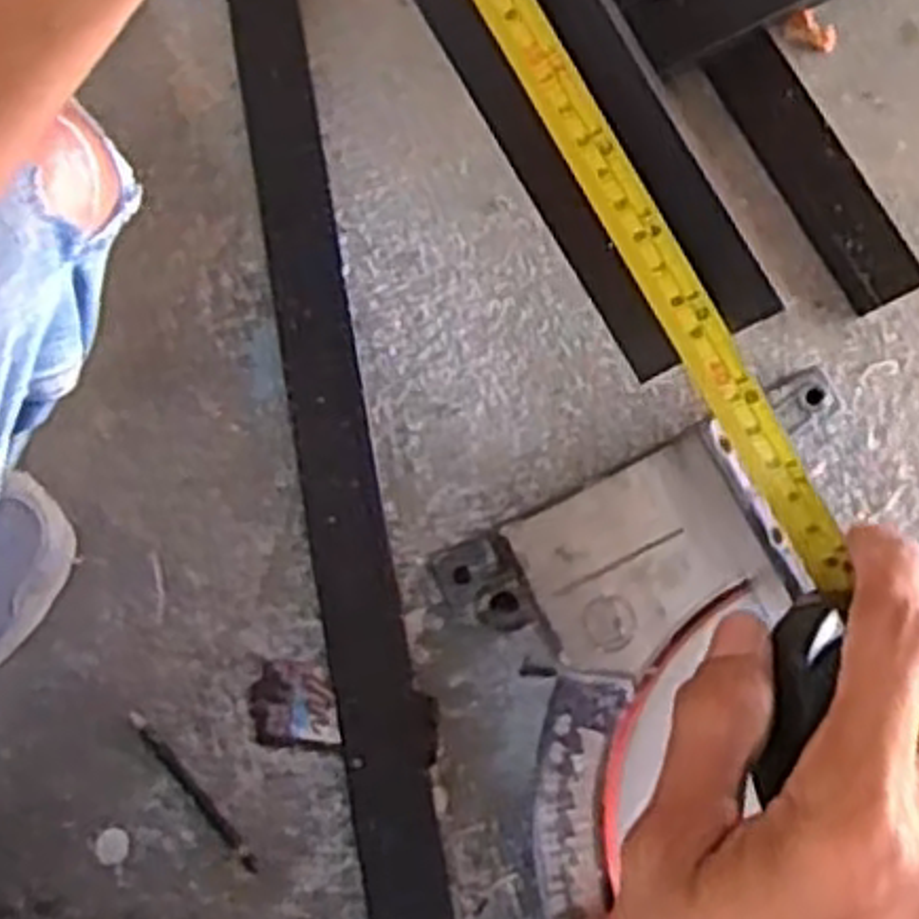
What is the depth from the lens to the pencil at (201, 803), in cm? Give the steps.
Edge pixels: (131, 715), (257, 870)
Actual span across the line of sight: about 11.2 cm
Span in the image = sqrt((257 - 131)^2 + (870 - 715)^2) = 200 px
Focal length: about 1250 px
Distance from the camera = focal length * actual span / span in the image = 1250 * 11.2 / 200 = 70.0 cm
